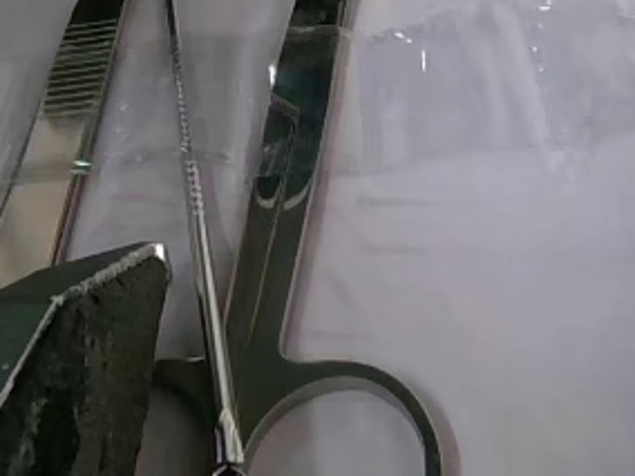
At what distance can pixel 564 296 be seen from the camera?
101mm

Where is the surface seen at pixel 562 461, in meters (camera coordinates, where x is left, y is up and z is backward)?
(-0.025, -0.023, -0.089)

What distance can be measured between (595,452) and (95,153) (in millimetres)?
80

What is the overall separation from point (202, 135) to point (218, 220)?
0.65 inches

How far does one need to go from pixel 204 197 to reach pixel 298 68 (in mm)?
28

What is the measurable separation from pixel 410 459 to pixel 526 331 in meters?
0.020

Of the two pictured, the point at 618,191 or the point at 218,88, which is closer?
the point at 618,191

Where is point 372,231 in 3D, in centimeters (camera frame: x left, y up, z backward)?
(-0.7, 0.1, -11.2)

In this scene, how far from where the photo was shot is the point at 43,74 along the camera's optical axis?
0.143m

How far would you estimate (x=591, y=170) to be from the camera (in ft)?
0.369

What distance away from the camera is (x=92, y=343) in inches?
3.11

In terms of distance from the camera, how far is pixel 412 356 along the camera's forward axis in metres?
0.100

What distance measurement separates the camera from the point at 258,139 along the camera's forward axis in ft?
0.411

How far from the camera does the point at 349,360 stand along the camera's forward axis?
100 millimetres

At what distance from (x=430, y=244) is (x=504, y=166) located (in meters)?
0.016

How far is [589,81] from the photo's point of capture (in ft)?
0.404

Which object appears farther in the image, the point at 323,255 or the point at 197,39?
the point at 197,39

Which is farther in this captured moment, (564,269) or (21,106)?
(21,106)

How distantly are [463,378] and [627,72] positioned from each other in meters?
0.056

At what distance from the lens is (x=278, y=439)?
0.318ft

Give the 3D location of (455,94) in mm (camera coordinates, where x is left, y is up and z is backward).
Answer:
(-20, 21, -126)
